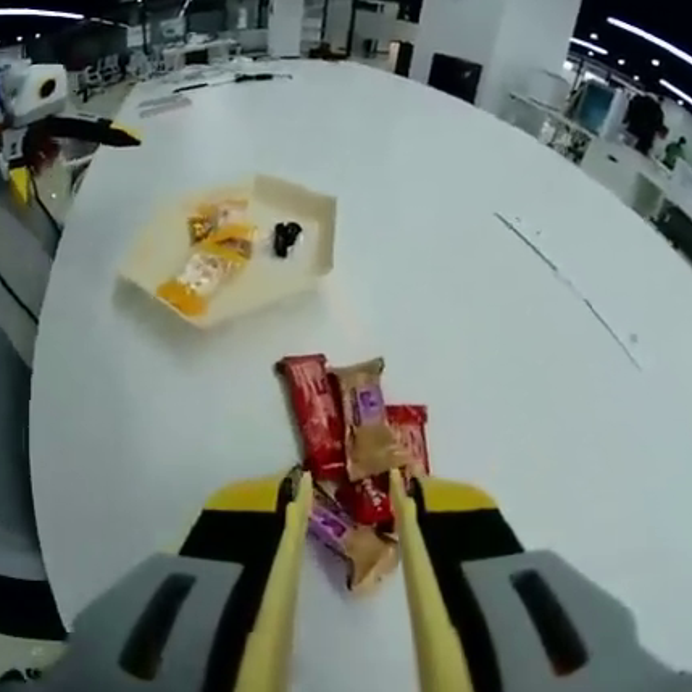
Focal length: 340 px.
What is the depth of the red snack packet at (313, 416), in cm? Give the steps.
True size: about 2.9 cm
Edges: (296, 422), (339, 408)
Size in pixels = sqrt((339 - 296)^2 + (422 - 408)^2) = 45 px
Distance from the camera = focal length * true size / size in pixels = 340 * 2.9 / 45 = 21.9 cm
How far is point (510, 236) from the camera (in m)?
0.403
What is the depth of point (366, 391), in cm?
21.4
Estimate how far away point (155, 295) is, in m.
0.236
